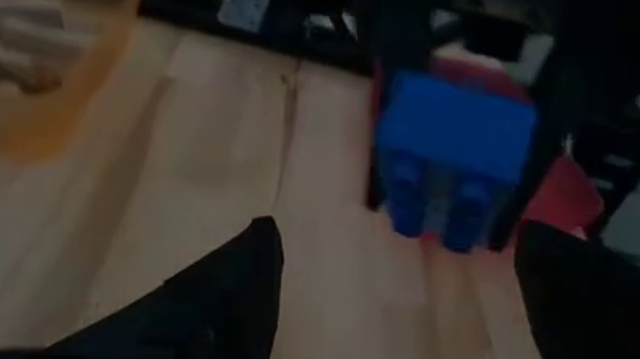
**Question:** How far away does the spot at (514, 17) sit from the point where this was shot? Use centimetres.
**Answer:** 16.8 cm.

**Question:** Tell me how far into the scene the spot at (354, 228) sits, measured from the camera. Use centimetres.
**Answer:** 46.8 cm.

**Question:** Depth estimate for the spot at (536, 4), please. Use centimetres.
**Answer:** 16.2 cm.

